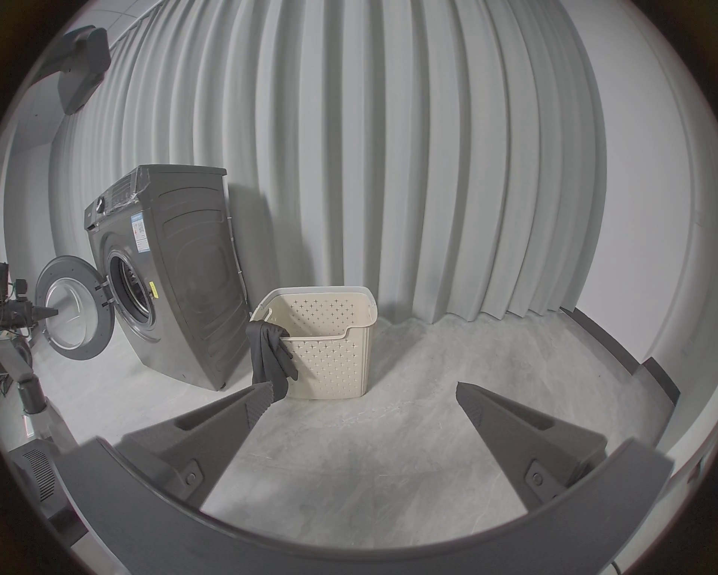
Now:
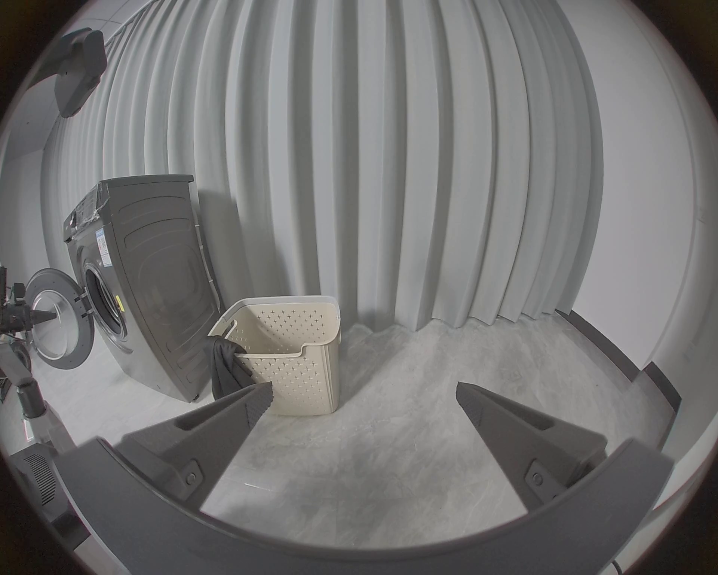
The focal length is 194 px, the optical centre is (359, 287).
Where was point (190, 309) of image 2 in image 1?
[221, 298]
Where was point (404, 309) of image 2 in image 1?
[421, 303]
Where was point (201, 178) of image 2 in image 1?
[231, 172]
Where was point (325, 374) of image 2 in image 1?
[362, 355]
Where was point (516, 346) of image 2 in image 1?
[524, 339]
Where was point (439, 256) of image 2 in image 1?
[455, 253]
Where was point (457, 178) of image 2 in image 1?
[473, 182]
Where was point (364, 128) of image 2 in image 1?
[391, 133]
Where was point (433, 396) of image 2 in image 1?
[452, 381]
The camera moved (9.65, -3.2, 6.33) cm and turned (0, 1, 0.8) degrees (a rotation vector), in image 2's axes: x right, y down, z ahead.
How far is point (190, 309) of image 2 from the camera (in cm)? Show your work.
Same point in image 1: (221, 298)
Lens distortion: too large to triangulate
Estimated depth ≈ 61.0 cm
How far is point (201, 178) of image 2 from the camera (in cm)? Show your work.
Same point in image 1: (231, 172)
Lens distortion: too large to triangulate
Estimated depth ≈ 64.6 cm
